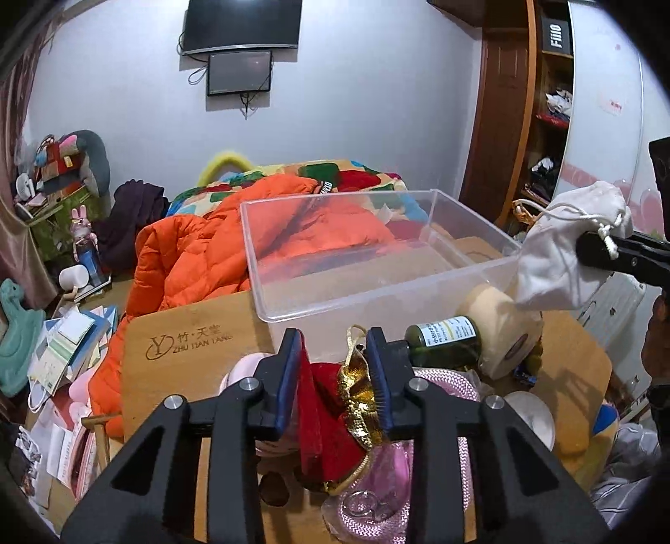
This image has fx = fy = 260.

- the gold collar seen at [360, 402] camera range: 106 mm.
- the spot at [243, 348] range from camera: 195 mm.
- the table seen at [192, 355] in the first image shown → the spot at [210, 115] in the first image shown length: 1651 mm.
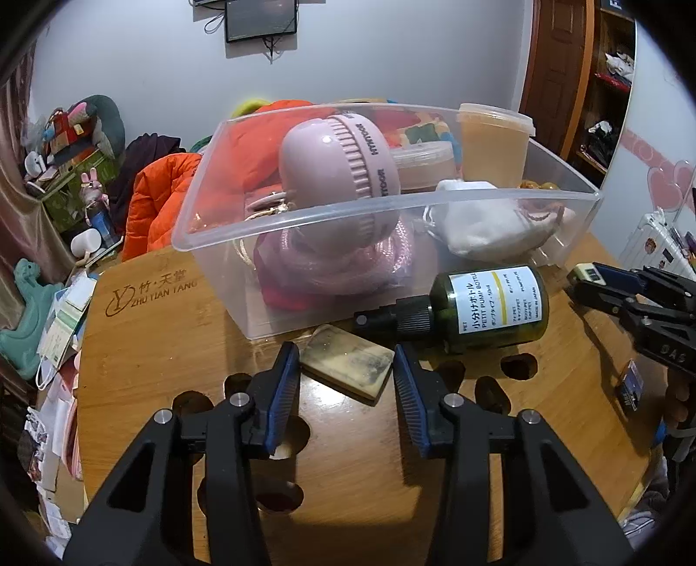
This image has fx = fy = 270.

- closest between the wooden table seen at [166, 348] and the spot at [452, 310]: The spot at [452, 310].
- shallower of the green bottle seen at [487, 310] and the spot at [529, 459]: The spot at [529, 459].
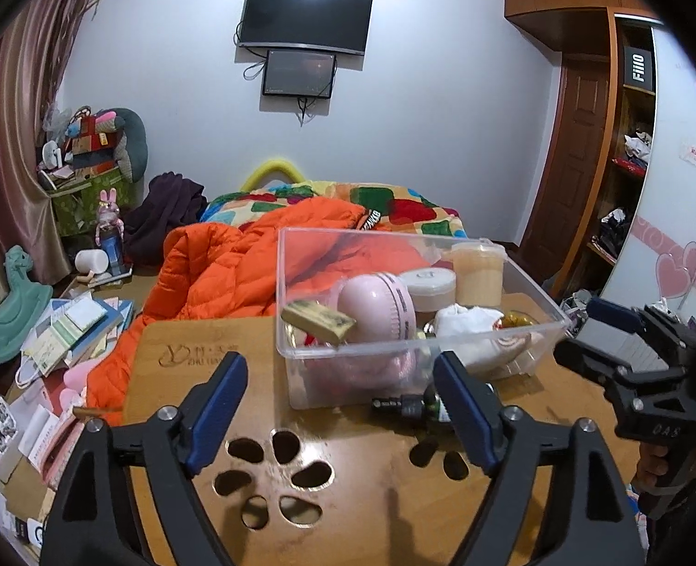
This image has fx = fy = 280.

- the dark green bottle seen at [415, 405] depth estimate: 183 mm.
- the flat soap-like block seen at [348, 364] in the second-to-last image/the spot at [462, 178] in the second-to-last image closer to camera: The flat soap-like block seen at [348, 364] in the second-to-last image.
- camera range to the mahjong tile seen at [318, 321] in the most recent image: 156 mm.
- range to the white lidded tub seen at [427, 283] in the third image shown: 279 mm.
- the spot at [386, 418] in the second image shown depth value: 110 mm.
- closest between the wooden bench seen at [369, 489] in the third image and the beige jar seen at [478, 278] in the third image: The wooden bench.
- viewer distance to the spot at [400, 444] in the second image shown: 102 mm.
